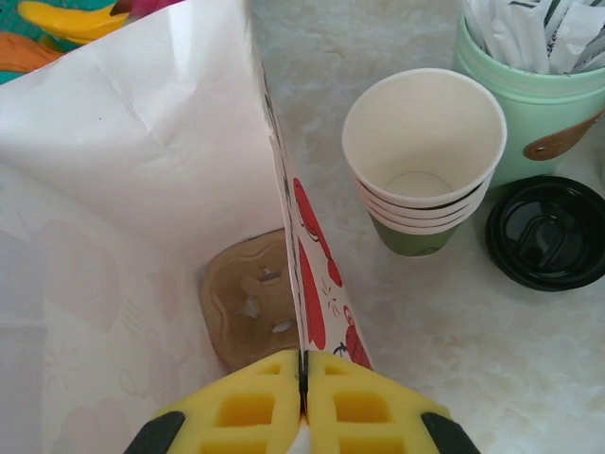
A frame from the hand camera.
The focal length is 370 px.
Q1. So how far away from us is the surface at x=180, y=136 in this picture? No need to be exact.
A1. 0.20 m.

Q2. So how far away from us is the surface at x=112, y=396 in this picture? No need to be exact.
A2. 0.19 m.

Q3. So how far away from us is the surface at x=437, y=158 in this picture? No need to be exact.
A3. 0.28 m.

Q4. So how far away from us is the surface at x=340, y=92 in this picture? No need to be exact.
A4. 0.43 m.

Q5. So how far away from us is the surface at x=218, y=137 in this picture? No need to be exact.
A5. 0.21 m.

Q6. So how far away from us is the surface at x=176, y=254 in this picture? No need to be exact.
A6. 0.30 m.

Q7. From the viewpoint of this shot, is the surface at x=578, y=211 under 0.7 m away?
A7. Yes.

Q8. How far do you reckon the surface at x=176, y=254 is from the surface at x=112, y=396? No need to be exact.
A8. 0.13 m.

